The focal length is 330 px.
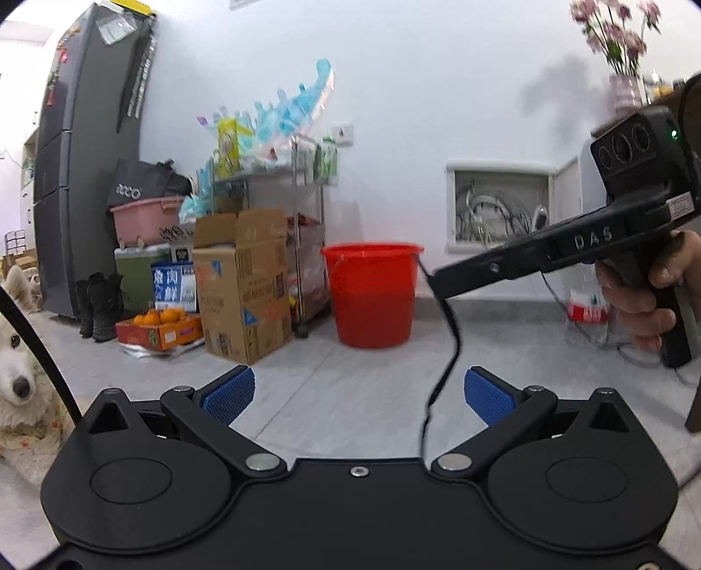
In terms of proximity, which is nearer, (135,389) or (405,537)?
(405,537)

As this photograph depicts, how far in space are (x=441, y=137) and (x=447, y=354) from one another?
0.743 m

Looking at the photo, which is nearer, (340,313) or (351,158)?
(340,313)

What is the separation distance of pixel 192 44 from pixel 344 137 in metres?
1.104

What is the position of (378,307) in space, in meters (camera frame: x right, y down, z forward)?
(0.052, 0.058, 0.928)

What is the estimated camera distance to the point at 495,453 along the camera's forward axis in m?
0.060

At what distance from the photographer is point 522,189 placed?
1033 mm

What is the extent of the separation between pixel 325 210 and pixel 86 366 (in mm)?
1059

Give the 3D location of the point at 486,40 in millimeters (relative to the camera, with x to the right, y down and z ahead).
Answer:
(482, -938, 916)

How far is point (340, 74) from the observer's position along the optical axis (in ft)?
3.588

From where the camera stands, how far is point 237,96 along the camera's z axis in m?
1.218

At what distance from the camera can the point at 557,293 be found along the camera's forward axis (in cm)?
104.8

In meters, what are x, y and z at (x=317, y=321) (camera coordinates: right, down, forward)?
(-0.160, 0.131, 1.236)

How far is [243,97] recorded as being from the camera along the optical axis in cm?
121.2

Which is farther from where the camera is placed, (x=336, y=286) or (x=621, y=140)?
(x=336, y=286)

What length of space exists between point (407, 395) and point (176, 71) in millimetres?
1865

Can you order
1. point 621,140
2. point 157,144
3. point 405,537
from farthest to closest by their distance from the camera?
1. point 157,144
2. point 621,140
3. point 405,537

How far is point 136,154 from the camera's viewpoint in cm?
141.3

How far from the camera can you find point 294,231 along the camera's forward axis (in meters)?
1.019

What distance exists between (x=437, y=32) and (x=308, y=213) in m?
0.899

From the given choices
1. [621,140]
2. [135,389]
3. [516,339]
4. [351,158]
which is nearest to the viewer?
[621,140]

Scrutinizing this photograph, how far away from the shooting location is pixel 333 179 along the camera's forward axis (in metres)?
1.044

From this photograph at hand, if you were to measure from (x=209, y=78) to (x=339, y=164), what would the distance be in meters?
0.857
